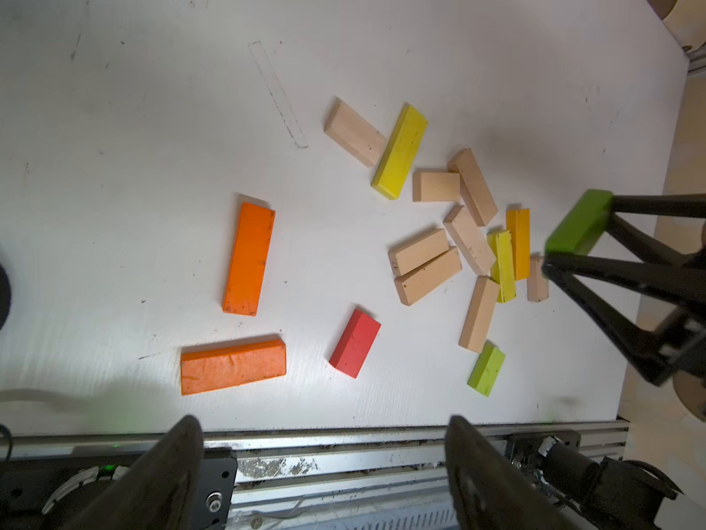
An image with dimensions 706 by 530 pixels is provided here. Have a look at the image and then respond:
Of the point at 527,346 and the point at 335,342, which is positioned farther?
the point at 527,346

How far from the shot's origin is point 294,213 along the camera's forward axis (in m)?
0.272

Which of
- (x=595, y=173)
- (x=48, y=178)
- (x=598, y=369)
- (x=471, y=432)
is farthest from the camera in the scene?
(x=598, y=369)

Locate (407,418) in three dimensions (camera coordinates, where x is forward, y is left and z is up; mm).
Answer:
(365, -63, -173)

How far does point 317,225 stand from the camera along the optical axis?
0.937 feet

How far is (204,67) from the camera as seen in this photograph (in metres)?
0.224

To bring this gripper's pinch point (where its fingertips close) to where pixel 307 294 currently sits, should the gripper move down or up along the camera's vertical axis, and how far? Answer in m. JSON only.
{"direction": "up", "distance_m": 0.023}

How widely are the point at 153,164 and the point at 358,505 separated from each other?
0.382 m

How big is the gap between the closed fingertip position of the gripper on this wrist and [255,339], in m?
0.188

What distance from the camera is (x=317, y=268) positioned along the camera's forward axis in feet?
0.948

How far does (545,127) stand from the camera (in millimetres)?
446

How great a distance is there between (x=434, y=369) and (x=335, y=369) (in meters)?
0.141

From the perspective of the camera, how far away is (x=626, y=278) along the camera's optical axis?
18.7 cm

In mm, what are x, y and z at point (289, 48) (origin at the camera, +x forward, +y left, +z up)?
(256, 58, 180)

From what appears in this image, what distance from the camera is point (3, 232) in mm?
172

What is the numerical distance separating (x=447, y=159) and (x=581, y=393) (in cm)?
48.6

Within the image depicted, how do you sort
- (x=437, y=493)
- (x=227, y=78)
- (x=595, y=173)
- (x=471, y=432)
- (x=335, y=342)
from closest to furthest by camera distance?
(x=471, y=432) → (x=227, y=78) → (x=335, y=342) → (x=437, y=493) → (x=595, y=173)

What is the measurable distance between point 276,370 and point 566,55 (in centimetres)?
56.1

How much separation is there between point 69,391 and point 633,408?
0.945 m

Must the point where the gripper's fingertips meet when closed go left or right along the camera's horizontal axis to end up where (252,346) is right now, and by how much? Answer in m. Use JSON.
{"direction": "left", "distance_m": 0.082}

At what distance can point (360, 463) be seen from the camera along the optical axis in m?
0.332

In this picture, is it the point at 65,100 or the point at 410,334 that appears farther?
the point at 410,334

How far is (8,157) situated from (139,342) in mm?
144

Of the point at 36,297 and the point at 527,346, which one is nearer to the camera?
the point at 36,297

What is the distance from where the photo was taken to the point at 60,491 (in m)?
0.184

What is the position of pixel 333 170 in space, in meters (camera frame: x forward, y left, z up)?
(0.288, 0.021, 0.087)

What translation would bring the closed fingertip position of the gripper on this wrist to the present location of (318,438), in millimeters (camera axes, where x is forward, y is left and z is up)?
(208, 27, -117)
